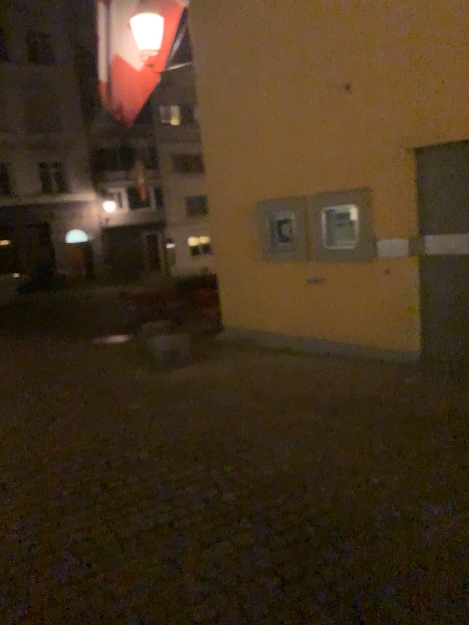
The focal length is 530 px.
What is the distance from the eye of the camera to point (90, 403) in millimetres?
4996

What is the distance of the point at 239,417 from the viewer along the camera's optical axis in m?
4.29

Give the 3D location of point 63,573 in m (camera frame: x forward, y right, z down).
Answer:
(2.42, -0.78, 1.23)

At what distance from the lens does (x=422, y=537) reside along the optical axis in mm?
2471

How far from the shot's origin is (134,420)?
4422mm

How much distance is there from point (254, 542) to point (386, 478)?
3.13ft

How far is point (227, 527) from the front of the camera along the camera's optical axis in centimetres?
268

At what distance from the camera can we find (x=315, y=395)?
4.67 meters

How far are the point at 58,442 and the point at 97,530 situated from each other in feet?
4.88

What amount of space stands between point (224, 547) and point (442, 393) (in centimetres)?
252

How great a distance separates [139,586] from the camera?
7.50 feet

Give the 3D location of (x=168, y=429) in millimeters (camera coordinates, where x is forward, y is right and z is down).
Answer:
(4133, -508, 972)

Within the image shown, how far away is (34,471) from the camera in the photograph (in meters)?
3.60

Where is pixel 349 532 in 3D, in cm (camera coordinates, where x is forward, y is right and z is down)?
(256, 56, 110)

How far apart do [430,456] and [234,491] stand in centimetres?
124

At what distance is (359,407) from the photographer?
4266 mm
